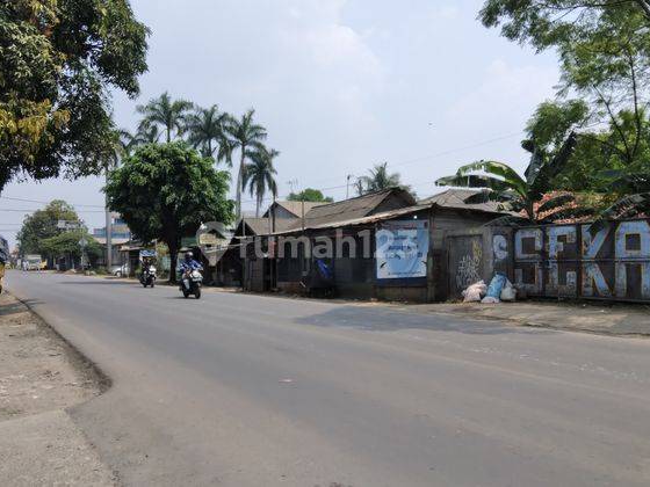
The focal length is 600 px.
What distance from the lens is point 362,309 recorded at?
17.8m

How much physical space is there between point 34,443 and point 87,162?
13975mm

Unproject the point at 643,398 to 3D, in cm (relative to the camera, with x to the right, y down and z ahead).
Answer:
(325, 158, 624)

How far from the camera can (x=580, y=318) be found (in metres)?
14.1

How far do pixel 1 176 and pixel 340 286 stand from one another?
13346 mm

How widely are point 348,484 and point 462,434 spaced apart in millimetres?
1408

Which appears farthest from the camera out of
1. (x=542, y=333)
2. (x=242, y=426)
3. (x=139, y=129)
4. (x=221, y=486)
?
(x=139, y=129)

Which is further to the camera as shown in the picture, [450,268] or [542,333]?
[450,268]

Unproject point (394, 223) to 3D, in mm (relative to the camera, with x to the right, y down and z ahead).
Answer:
(2488, -733, 21791)

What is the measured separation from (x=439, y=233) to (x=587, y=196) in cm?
493

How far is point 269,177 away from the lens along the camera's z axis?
189 ft

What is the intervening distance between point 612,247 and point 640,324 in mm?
3463

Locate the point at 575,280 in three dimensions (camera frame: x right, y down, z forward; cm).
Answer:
(685, 100, 1669)

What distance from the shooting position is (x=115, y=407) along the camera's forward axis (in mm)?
6355

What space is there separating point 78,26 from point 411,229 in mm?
12280

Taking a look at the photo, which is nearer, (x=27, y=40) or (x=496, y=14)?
(x=27, y=40)

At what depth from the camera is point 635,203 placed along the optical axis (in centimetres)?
1607

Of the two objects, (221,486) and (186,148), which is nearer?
(221,486)

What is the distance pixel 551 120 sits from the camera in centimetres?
2149

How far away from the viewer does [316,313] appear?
16094 mm

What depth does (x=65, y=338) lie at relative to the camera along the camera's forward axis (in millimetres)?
12022

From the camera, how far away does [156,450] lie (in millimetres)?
4869

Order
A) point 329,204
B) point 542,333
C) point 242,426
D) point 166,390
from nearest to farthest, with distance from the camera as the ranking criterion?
point 242,426
point 166,390
point 542,333
point 329,204
